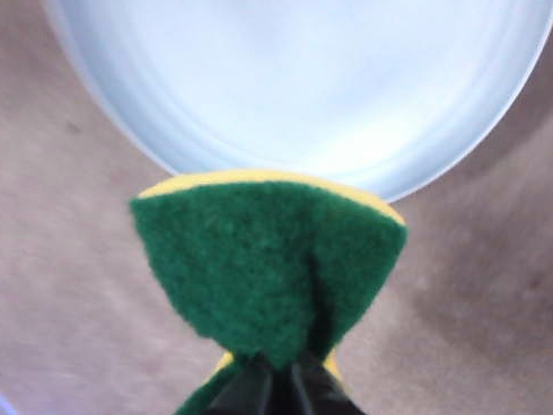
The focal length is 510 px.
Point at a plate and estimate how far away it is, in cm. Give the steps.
Pixel: (369, 91)
Edges: (96, 98), (515, 98)
Apparent size = 515 - 96 = 419 px
True size ~ 22.5 cm
Depth = focal length * true size / apparent size = 510 * 22.5 / 419 = 27.4 cm
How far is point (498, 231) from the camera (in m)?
0.266
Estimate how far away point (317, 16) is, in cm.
28.7
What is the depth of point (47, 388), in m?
0.306
